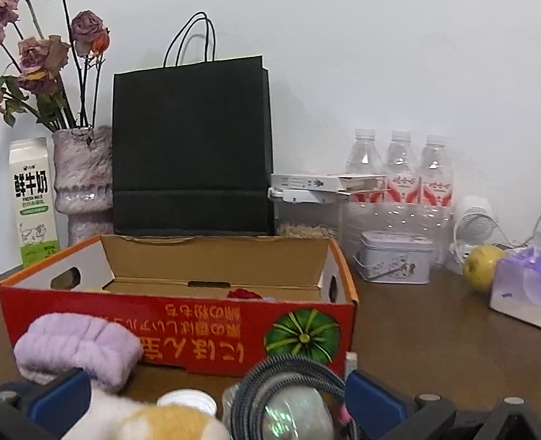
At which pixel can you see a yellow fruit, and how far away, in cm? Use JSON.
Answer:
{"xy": [480, 266], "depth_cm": 49.2}

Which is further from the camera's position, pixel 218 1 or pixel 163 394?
pixel 218 1

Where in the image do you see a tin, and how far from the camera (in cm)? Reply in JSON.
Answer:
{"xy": [394, 256], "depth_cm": 54.3}

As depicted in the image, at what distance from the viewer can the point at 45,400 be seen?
0.270 feet

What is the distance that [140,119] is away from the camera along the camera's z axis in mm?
584

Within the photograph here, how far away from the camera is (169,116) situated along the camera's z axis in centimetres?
57.8

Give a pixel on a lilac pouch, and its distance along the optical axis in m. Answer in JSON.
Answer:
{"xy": [533, 289], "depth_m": 0.400}

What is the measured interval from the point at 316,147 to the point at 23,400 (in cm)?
63.3

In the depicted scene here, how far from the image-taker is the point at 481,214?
57.5 cm

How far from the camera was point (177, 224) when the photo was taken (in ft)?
1.965

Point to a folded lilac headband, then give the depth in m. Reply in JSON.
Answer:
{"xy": [79, 353], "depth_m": 0.250}

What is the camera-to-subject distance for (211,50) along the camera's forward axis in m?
0.658

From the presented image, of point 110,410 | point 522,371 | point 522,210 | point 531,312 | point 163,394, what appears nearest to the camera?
point 110,410

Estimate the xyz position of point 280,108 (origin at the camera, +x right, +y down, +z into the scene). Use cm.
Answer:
(2.0, -19.5, 66.4)

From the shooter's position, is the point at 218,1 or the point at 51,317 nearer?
the point at 51,317

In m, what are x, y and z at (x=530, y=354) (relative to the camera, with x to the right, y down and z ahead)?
(0.283, 0.127, 0.330)

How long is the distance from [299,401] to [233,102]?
1.492 feet

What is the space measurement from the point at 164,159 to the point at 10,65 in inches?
19.83

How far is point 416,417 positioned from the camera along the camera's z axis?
0.248 ft

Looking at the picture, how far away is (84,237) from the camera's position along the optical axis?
62.0 centimetres

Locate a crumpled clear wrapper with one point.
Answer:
[293, 429]

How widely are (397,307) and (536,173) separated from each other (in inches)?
17.38

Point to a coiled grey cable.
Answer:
(280, 399)
